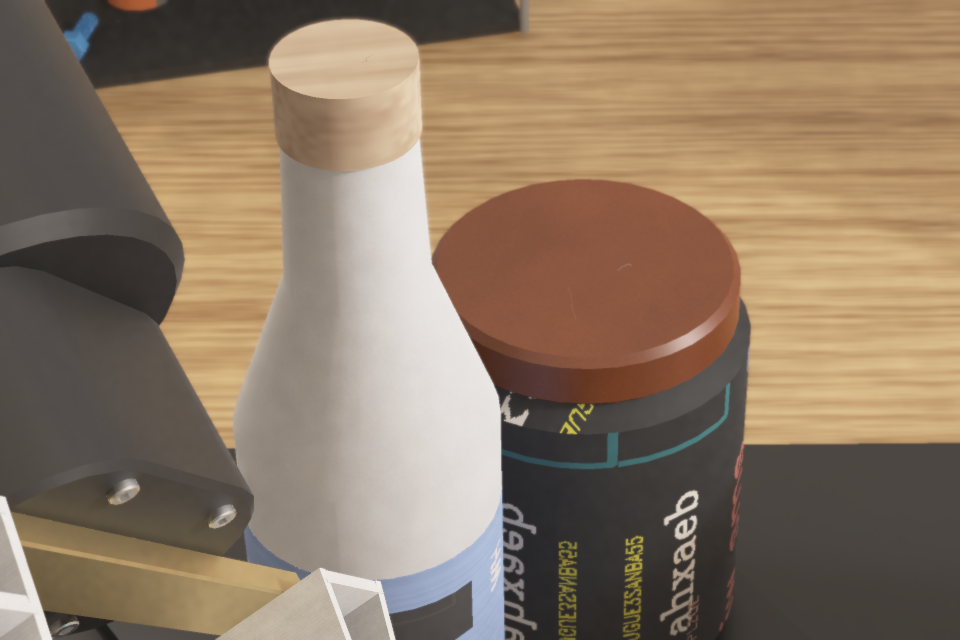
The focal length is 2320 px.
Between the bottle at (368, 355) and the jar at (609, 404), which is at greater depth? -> The jar
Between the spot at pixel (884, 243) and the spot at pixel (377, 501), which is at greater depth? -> The spot at pixel (884, 243)
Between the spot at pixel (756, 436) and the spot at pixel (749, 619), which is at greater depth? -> The spot at pixel (756, 436)
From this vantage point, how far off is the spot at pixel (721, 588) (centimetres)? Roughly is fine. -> Roughly 64 centimetres
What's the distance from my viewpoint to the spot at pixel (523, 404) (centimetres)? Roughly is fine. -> Roughly 58 centimetres
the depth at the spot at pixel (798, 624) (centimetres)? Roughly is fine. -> Roughly 66 centimetres
